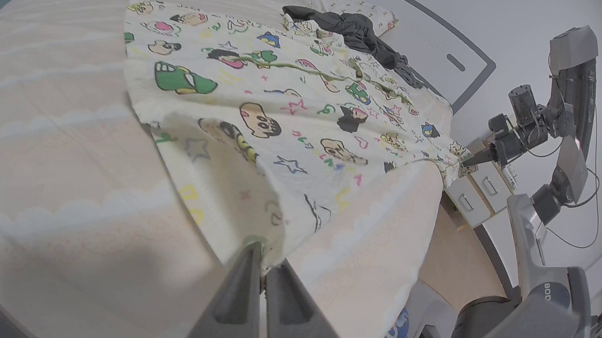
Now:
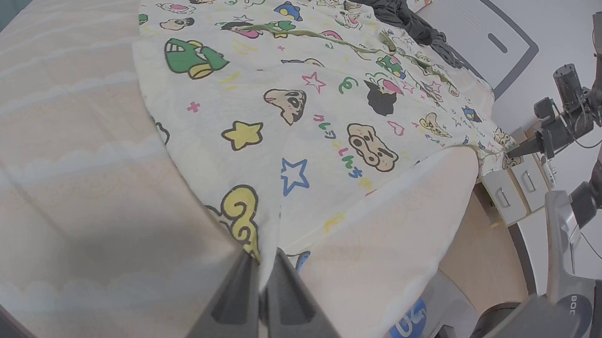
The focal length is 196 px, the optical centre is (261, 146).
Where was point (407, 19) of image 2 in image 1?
[373, 46]
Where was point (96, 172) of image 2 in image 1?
[108, 225]
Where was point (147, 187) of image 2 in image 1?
[169, 238]
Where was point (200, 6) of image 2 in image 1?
[185, 28]
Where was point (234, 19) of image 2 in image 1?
[219, 46]
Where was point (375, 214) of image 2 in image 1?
[365, 239]
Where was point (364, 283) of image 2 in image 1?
[363, 297]
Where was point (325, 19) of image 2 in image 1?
[301, 48]
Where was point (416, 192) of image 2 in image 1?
[394, 215]
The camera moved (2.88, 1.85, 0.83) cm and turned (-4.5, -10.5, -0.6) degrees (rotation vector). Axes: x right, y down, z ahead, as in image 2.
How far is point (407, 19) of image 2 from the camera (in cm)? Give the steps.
Same point in image 1: (373, 46)
Lens distortion: too large to triangulate
Depth ≈ 50.7 cm
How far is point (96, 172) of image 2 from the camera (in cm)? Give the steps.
Same point in image 1: (108, 225)
Lens distortion: too large to triangulate
Depth ≈ 9.0 cm
